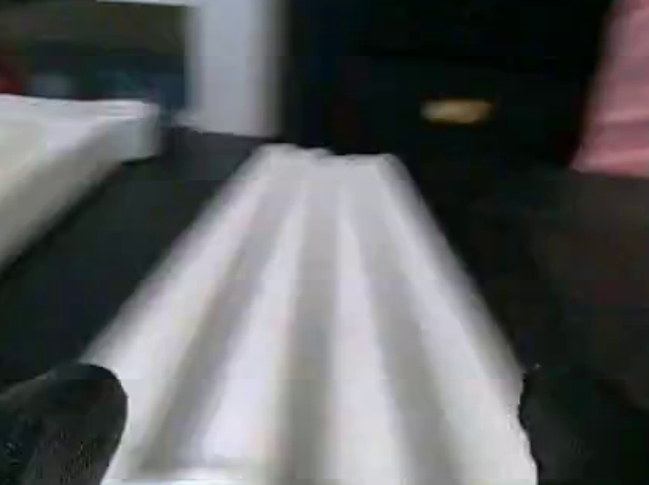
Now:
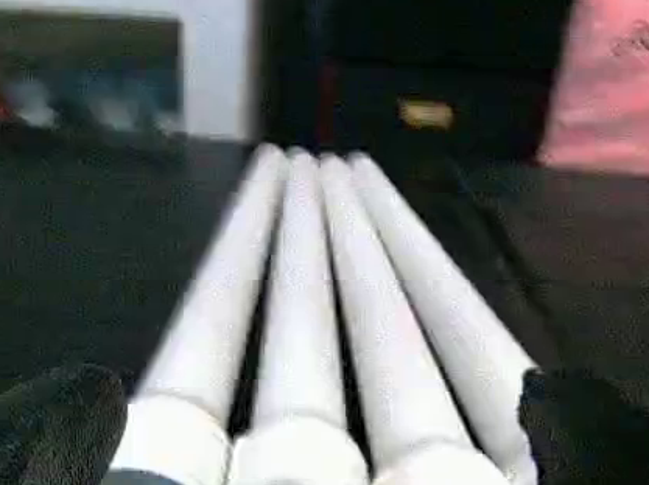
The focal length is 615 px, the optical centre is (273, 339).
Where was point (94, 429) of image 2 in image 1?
on the gripper
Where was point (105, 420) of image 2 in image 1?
on the gripper
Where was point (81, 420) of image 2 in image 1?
on the gripper
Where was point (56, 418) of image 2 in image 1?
on the gripper
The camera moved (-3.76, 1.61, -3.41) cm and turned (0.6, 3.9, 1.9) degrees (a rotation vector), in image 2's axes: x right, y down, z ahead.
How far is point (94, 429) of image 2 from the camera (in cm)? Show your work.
In image 1: it moves with the camera, so can't triangulate
Depth ~ 8.8 cm
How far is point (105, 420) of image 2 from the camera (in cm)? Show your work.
In image 1: it moves with the camera, so can't triangulate
Depth ~ 9.3 cm
